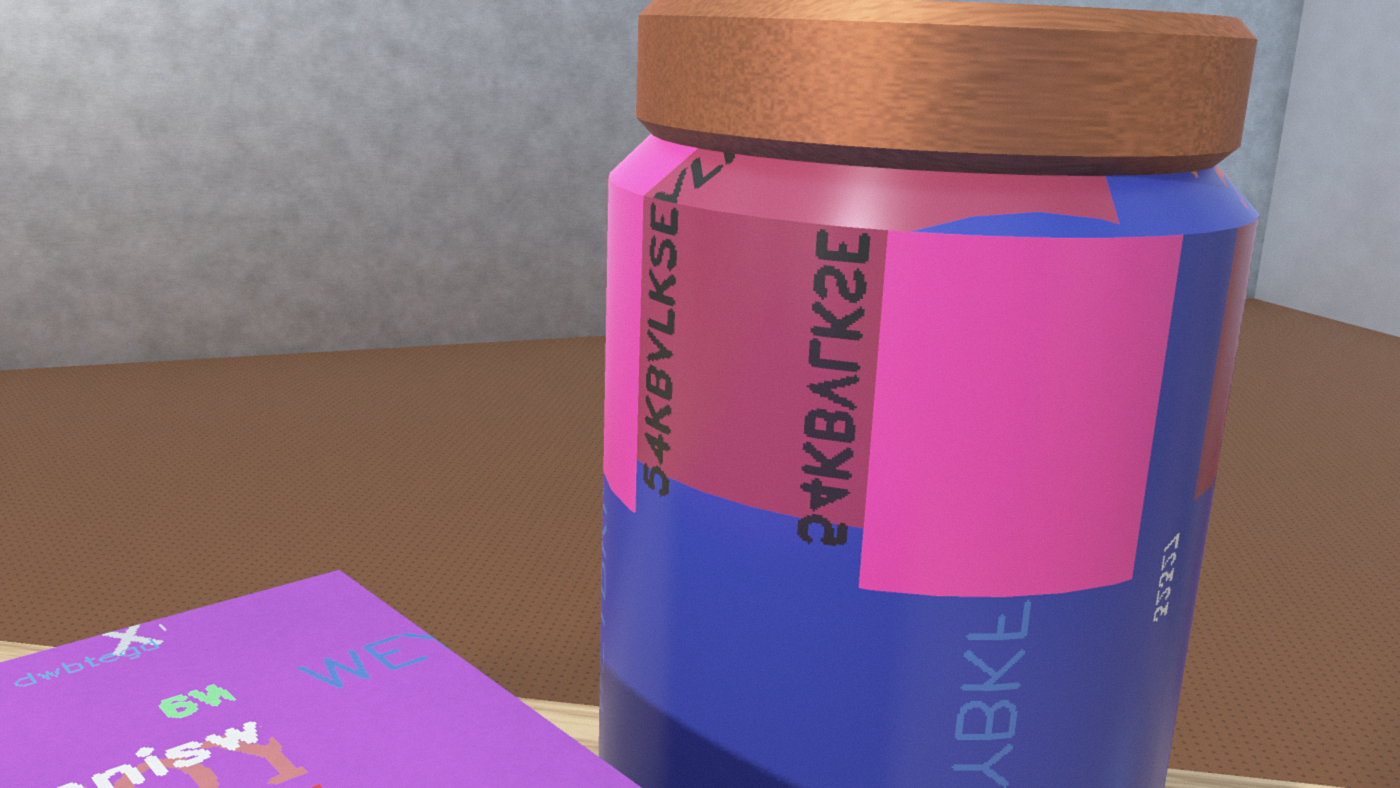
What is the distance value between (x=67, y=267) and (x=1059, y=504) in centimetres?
280.2

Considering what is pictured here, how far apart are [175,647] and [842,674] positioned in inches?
2.59

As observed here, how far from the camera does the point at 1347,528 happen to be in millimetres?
2002

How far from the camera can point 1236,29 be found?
12.1 centimetres

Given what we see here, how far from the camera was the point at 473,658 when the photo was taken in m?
1.482

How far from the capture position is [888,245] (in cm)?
11.2

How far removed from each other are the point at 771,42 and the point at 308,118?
2.740 m

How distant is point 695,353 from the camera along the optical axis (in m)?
0.125

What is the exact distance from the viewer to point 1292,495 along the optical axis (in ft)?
7.027

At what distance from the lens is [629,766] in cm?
14.7

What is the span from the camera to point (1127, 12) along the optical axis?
112 mm

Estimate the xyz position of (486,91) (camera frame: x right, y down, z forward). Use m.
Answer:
(-0.481, -0.681, 2.787)

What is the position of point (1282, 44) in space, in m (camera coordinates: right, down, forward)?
(1.702, -1.021, 3.616)

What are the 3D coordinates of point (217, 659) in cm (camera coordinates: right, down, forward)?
(-4.6, 2.6, 11.9)

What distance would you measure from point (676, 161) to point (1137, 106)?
0.045 meters

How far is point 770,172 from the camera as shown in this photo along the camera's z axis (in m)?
0.119

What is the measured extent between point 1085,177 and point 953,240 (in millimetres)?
15
